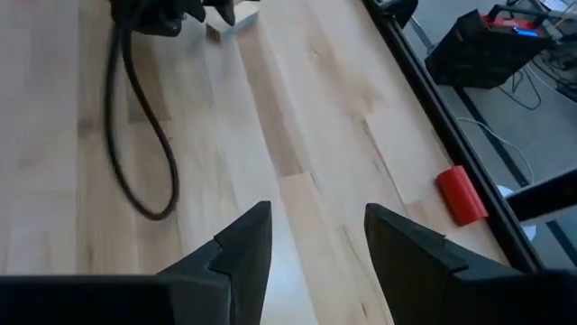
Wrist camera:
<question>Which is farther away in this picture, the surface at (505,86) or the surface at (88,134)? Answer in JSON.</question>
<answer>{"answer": "surface at (505,86)"}</answer>
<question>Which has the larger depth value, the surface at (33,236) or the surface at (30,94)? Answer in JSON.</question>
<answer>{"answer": "surface at (30,94)"}</answer>
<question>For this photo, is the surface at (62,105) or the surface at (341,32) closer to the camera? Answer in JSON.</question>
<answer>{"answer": "surface at (62,105)"}</answer>
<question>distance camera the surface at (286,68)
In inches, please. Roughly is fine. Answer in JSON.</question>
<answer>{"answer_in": 15}</answer>
